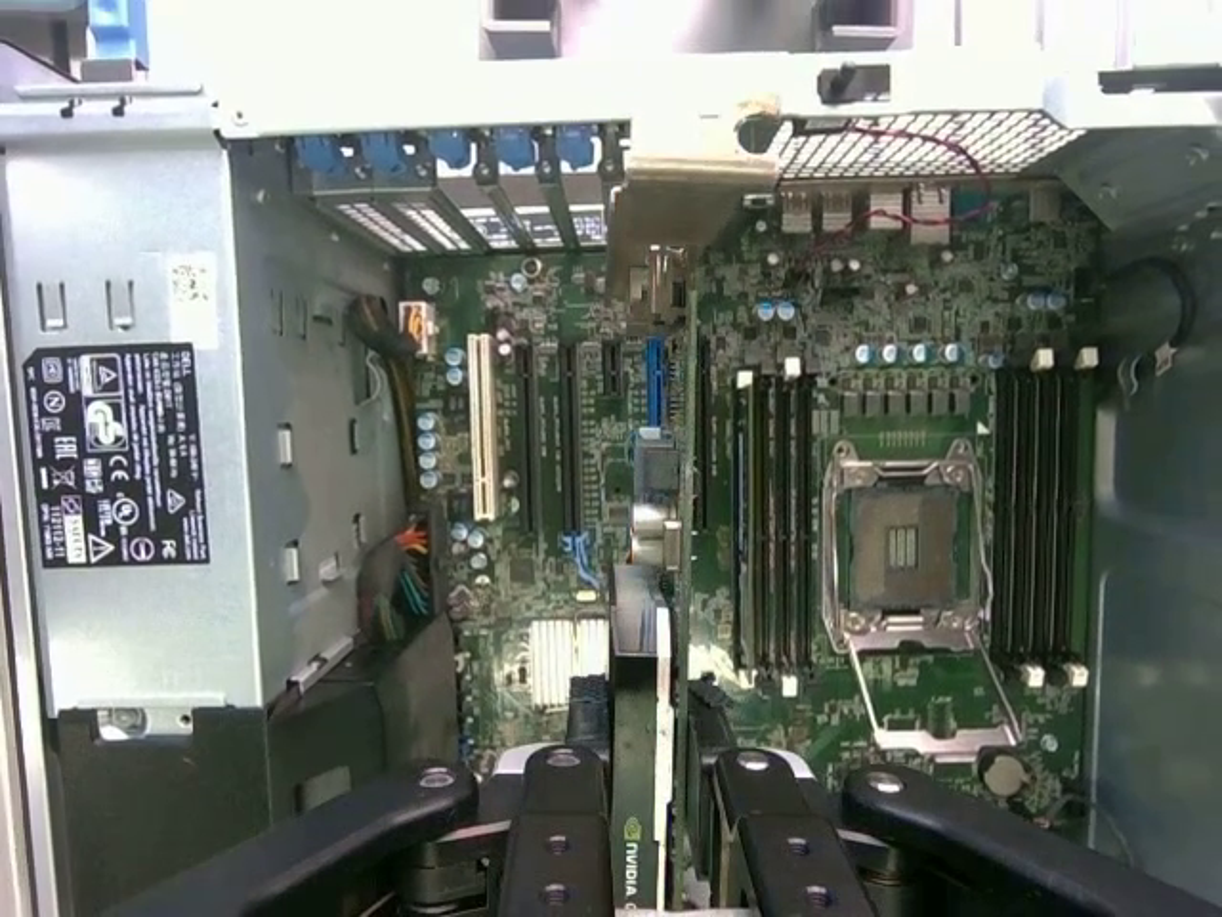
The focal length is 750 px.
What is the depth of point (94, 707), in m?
0.222
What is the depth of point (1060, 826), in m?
0.368
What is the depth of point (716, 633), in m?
0.364
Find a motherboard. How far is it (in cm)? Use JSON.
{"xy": [875, 392], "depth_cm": 35.0}
